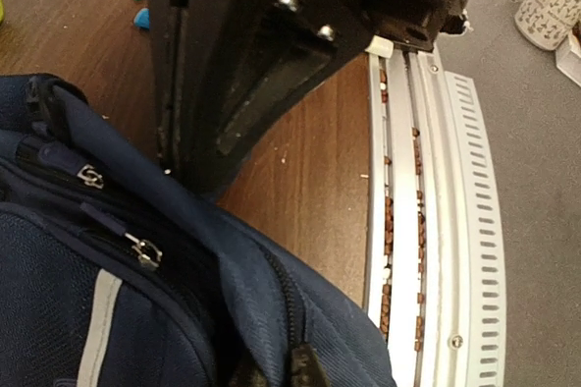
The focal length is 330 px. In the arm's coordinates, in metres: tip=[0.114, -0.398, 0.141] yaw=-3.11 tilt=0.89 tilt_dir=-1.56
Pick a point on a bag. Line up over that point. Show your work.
Bag: pixel (111, 293)
Going straight down, the gripper lands at: (274, 348)
Error right in the image ≈ -0.055 m
Error up in the image ≈ 0.017 m
Image right, in the arm's axes = (cos(yaw), sin(yaw)) = (cos(-3.11), sin(-3.11)) = (-1.000, -0.032)
Image up, in the arm's axes = (-sin(yaw), cos(yaw)) = (0.032, -1.000)
Move = error right * image right + error up * image up = -0.055 * (-1.000, -0.032) + 0.017 * (0.032, -1.000) = (0.056, -0.015) m
New position = tip + move = (0.114, -0.398) + (0.056, -0.015) = (0.170, -0.413) m
Length of the move = sqrt(0.056^2 + (-0.015)^2) = 0.058 m
Lined up to begin with (within 0.02 m)? 0.058 >= 0.02, so no
